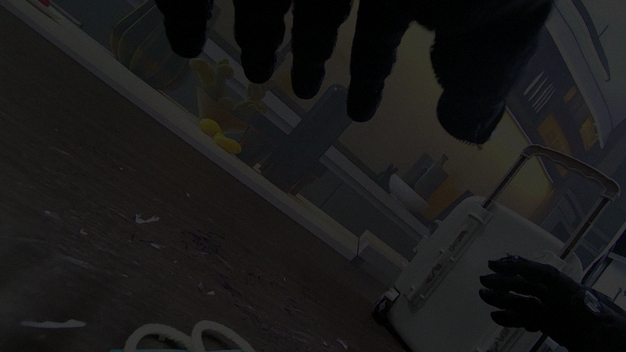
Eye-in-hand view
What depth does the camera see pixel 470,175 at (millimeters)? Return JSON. {"result_mm": 706}
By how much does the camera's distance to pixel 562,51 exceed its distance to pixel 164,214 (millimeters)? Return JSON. {"result_mm": 371}
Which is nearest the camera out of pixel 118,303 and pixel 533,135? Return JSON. {"result": "pixel 118,303"}
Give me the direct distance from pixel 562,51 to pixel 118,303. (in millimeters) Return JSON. {"result_mm": 933}
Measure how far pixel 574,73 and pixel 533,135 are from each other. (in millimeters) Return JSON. {"result_mm": 180}
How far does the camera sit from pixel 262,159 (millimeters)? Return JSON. {"result_mm": 577}
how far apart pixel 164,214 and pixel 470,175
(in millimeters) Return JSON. {"result_mm": 703}
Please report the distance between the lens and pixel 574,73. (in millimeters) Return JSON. {"result_mm": 672}
